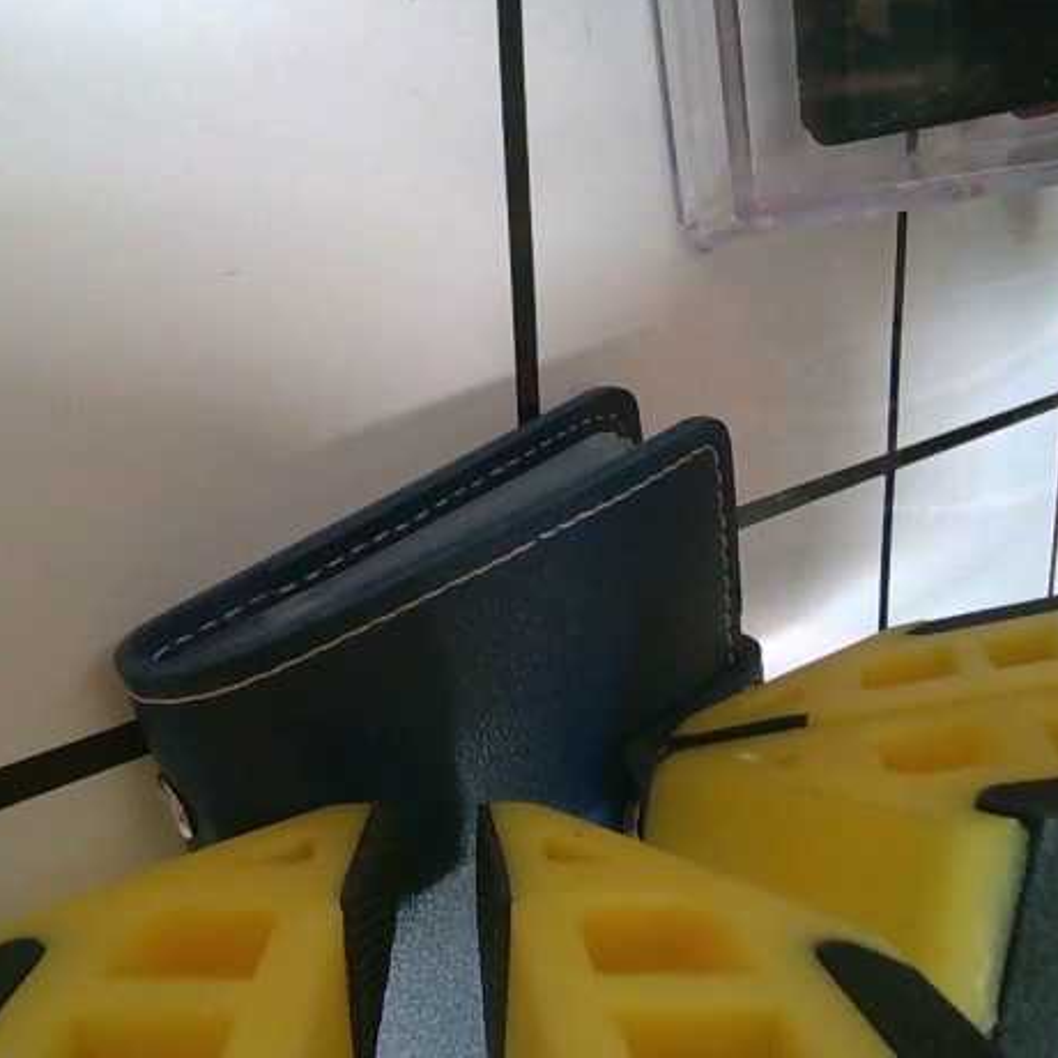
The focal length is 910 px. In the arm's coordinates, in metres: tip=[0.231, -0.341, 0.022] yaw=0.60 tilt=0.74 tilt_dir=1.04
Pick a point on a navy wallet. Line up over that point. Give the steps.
Navy wallet: pixel (465, 622)
Going straight down, the gripper lands at: (421, 838)
Offset right in the picture ≈ 0.004 m
Offset up in the picture ≈ 0.023 m
Picture right, in the arm's axes = (cos(yaw), sin(yaw)) = (cos(0.60), sin(0.60)) = (0.825, 0.565)
Picture up, in the arm's axes = (-sin(yaw), cos(yaw)) = (-0.565, 0.825)
Move = offset right × picture right + offset up × picture up = 0.004 × (0.825, 0.565) + 0.023 × (-0.565, 0.825) = (-0.010, 0.021) m
Target = tip + move = (0.231, -0.341) + (-0.010, 0.021) = (0.221, -0.320) m
Distance to move = √((-0.010)² + 0.021²) = 0.023 m
Lined up before the move (within 0.02 m)? 0.023 ≥ 0.02, so no
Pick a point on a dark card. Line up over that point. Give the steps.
Dark card: pixel (960, 37)
Going straight down, the gripper lands at: (421, 838)
Offset right in the picture ≈ 0.078 m
Offset up in the picture ≈ 0.091 m
Picture right, in the arm's axes = (cos(yaw), sin(yaw)) = (cos(0.60), sin(0.60)) = (0.825, 0.565)
Picture up, in the arm's axes = (-sin(yaw), cos(yaw)) = (-0.565, 0.825)
Move = offset right × picture right + offset up × picture up = 0.078 × (0.825, 0.565) + 0.091 × (-0.565, 0.825) = (0.013, 0.119) m
Target = tip + move = (0.231, -0.341) + (0.013, 0.119) = (0.244, -0.222) m
Distance to move = √(0.013² + 0.119²) = 0.120 m
Lined up before the move (within 0.02 m)? 0.120 ≥ 0.02, so no
